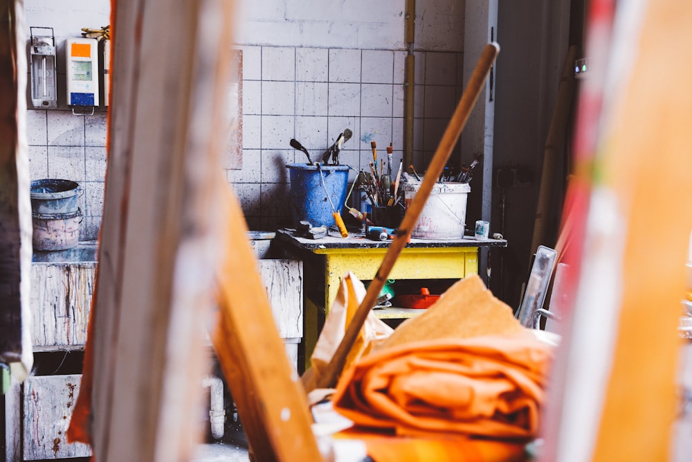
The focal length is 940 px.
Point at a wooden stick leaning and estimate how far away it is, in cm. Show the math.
Position in the image: (412, 215)
Edges: (323, 386), (495, 43)
Apparent size = √((495 - 323)² + (386 - 43)²) = 384 px
Actual size ≈ 115.4 cm
Depth = focal length · actual size / apparent size = 940 · 115.4 / 384 = 282.5 cm
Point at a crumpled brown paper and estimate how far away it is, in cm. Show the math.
Position in the image: (340, 324)
Edges: (315, 381), (364, 285)
Apparent size = √((364 - 315)² + (381 - 285)²) = 108 px
Actual size ≈ 35.4 cm
Depth = focal length · actual size / apparent size = 940 · 35.4 / 108 = 308.1 cm
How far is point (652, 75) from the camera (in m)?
2.035
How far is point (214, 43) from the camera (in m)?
1.973
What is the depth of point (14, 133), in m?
2.618
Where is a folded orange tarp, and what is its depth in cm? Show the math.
Position in the image: (450, 387)
Edges: (334, 395), (546, 379)
Apparent size = √((546 - 334)² + (395 - 379)²) = 213 px
Actual size ≈ 59.1 cm
Depth = focal length · actual size / apparent size = 940 · 59.1 / 213 = 260.8 cm
